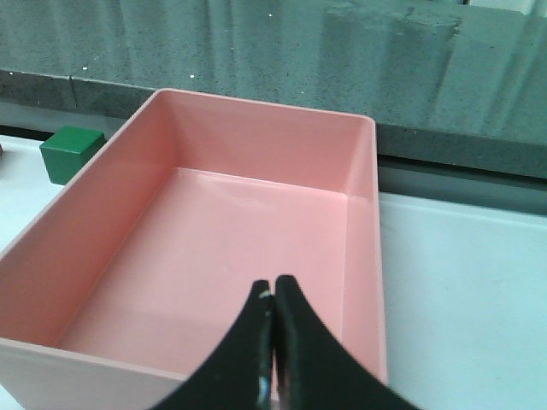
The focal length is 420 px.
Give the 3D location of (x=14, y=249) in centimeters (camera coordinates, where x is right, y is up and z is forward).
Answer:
(-16.3, -3.5, 26.9)

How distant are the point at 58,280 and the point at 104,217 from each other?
71 millimetres

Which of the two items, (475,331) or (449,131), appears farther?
(449,131)

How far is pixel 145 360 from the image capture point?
12.43 inches

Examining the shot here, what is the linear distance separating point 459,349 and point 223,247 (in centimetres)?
22.6

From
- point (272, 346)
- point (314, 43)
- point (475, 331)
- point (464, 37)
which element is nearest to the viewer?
point (272, 346)

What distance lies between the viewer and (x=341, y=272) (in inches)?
15.86

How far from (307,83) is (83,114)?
279mm

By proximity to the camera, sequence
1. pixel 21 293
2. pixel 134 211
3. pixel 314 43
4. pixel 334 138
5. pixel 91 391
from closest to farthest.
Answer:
pixel 91 391 < pixel 21 293 < pixel 134 211 < pixel 334 138 < pixel 314 43

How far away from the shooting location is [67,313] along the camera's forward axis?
33.0 cm

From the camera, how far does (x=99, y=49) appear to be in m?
0.561

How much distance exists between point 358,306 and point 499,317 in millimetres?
159

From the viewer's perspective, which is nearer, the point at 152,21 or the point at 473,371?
the point at 473,371

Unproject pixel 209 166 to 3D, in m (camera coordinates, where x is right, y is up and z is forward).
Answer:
(-0.074, 0.035, 0.511)

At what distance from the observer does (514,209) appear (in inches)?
20.04

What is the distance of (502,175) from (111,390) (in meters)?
0.454

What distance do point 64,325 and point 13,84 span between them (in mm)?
325

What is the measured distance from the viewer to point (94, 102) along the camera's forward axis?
1.649 ft

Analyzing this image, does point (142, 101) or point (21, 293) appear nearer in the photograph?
point (21, 293)

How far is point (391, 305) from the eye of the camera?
15.04 inches

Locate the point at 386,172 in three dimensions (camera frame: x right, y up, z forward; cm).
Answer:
(14.0, 2.7, 50.9)

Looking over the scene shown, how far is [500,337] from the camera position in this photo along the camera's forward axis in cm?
36.4

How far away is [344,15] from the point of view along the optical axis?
2.653ft
